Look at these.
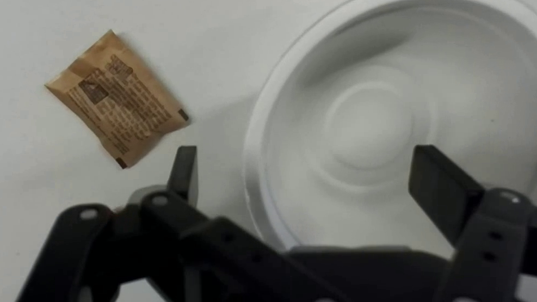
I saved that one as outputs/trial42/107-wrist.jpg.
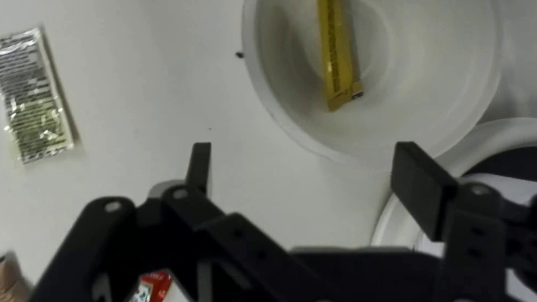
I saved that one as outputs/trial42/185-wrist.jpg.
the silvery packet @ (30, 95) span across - 3.5 centimetres
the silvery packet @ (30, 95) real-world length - 7.8 centimetres
